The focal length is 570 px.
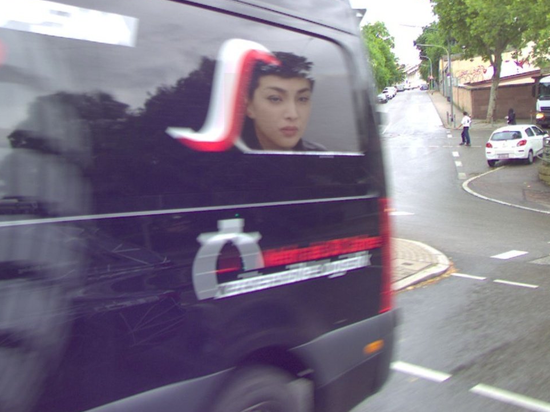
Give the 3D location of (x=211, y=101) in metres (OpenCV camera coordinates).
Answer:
(-0.25, -0.39, 2.16)

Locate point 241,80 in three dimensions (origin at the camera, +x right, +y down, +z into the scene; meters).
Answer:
(-0.14, -0.50, 2.33)

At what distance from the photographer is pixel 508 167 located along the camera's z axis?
23934 millimetres

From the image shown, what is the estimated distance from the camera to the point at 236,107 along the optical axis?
2.17 meters

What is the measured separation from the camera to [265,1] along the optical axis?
92.3 inches

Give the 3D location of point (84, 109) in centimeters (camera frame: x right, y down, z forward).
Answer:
(-60, -29, 171)

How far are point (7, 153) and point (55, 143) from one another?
0.17 meters

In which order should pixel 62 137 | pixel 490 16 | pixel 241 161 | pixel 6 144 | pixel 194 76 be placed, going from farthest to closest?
pixel 490 16 → pixel 241 161 → pixel 194 76 → pixel 62 137 → pixel 6 144

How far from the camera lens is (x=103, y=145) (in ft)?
5.39

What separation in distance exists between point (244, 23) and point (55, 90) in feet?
3.13

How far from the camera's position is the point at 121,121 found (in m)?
1.84

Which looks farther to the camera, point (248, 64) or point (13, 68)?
point (248, 64)

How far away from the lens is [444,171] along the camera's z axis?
23.9 metres

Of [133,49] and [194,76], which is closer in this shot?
[133,49]

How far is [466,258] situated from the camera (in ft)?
31.3

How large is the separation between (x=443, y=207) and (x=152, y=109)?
15653 millimetres

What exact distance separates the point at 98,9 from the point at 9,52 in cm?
31

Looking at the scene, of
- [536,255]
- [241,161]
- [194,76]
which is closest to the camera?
[194,76]

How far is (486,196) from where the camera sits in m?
19.5

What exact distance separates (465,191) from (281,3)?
19.3 meters

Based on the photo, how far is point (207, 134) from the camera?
2172 millimetres

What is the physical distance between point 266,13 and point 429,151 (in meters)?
28.2
